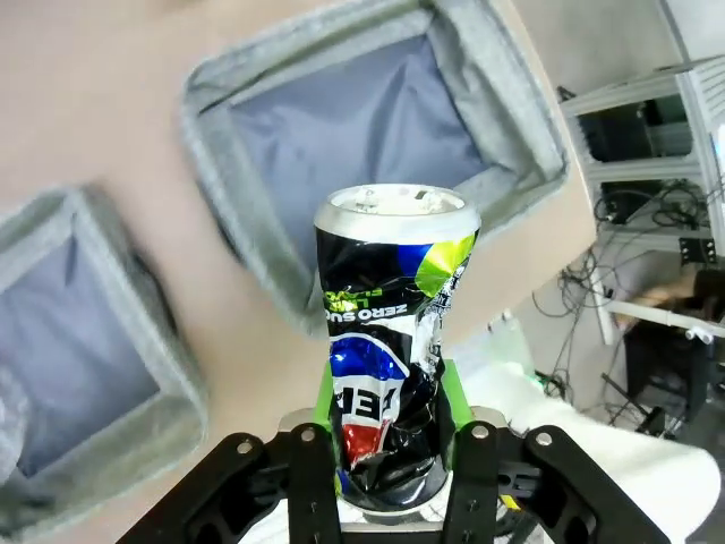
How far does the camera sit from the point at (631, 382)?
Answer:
198.1 cm.
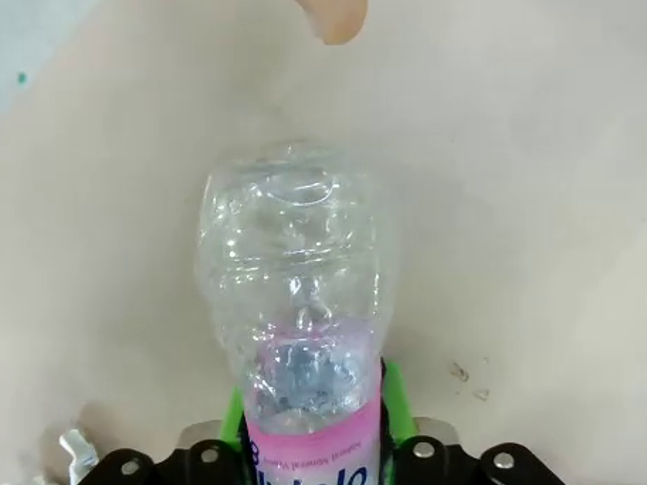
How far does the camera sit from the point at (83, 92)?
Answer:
14.5 cm.
